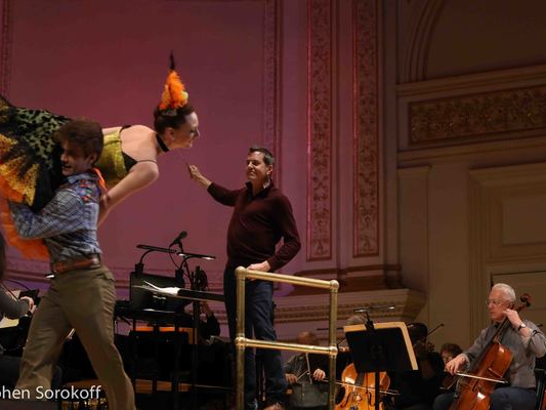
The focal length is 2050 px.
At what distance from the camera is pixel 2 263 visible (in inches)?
409

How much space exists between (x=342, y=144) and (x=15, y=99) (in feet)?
10.7

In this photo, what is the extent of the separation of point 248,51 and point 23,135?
13.3 m

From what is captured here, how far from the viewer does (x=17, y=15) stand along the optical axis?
19.8 metres

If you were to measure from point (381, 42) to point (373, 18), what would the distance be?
0.94 ft

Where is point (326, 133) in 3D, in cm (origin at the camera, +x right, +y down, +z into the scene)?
(53, -71, 2044)

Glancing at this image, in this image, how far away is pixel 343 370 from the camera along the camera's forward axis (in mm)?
15551

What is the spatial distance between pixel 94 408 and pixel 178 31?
26.3 ft

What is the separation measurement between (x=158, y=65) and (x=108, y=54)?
59 centimetres

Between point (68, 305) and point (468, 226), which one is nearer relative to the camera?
point (68, 305)

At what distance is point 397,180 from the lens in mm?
19989

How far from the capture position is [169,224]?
20.7 metres

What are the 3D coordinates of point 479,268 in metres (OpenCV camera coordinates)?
(1.94, 0.59, 19.21)

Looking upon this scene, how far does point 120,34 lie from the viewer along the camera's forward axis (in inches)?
821

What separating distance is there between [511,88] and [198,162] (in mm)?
3464

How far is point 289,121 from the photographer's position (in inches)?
825

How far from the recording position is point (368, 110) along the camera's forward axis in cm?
2019

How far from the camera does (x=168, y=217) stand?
20.7 m

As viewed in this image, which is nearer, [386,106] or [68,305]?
[68,305]

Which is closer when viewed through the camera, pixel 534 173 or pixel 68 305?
pixel 68 305

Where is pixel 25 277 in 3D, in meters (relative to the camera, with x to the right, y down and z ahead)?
(-2.28, 0.67, 18.90)
